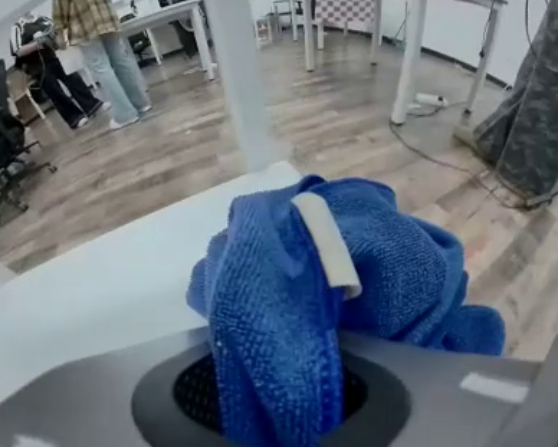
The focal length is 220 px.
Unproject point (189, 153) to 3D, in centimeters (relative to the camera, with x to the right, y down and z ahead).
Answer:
(-45.4, -35.8, 101.3)

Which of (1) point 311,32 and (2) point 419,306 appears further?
(1) point 311,32

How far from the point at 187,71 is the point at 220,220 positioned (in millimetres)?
2971

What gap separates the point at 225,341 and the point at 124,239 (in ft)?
0.505

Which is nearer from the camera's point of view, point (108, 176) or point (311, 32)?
point (108, 176)

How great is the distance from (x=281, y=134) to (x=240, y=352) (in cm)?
109.9

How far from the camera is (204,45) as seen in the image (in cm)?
157.9

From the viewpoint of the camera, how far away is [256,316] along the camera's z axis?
0.067 metres

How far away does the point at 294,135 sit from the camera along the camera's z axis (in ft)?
3.367

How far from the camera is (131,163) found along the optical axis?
1.023 meters

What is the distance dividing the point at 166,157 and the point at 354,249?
1.170 metres

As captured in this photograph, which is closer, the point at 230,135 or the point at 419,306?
the point at 419,306

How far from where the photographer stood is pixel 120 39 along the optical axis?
108.2 centimetres

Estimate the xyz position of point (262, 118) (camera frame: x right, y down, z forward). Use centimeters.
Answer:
(-1.3, -8.9, 17.2)

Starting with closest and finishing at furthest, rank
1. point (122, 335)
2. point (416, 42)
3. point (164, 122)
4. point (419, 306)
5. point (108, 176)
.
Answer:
1. point (419, 306)
2. point (122, 335)
3. point (416, 42)
4. point (108, 176)
5. point (164, 122)

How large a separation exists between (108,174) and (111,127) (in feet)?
2.501

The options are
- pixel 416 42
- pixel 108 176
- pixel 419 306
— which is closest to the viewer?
pixel 419 306

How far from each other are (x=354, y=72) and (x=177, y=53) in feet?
12.402

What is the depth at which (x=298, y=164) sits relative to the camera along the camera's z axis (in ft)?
2.907

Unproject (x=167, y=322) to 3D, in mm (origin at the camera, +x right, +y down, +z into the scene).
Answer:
(-70, 64, 122)

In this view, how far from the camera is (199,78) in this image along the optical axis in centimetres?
191.3

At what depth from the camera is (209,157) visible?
96.9 cm

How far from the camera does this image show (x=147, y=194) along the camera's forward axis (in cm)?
84.6
